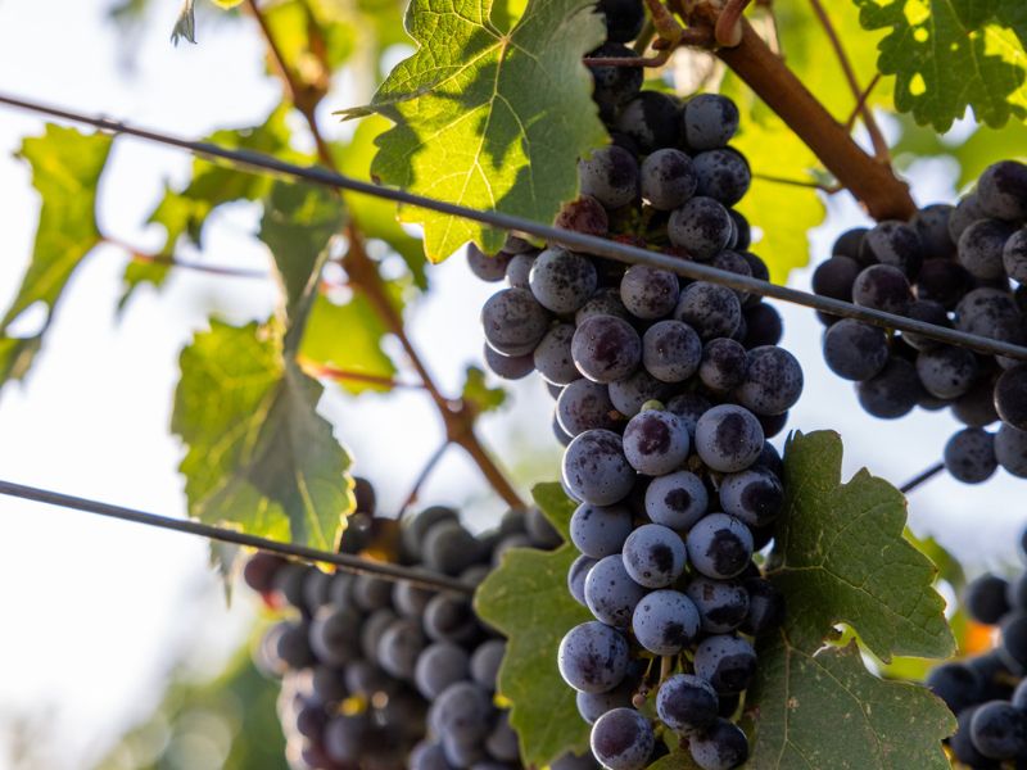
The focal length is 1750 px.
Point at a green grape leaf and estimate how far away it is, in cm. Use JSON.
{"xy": [257, 439], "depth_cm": 44.9}
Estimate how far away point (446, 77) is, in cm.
35.1
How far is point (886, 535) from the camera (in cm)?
32.5
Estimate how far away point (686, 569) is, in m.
0.331
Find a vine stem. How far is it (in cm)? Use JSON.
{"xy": [813, 122], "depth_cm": 37.6}
